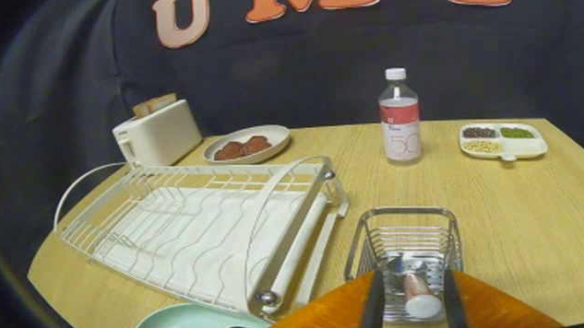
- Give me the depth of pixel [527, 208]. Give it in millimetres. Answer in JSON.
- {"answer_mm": 278}
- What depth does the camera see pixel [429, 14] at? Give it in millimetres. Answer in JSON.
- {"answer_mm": 505}
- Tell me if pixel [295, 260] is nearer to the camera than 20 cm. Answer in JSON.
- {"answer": false}
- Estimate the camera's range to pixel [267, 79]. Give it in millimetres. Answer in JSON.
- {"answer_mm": 723}
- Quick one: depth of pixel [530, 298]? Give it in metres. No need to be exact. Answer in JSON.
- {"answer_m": 0.18}
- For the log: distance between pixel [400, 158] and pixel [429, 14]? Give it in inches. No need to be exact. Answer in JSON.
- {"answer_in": 14}
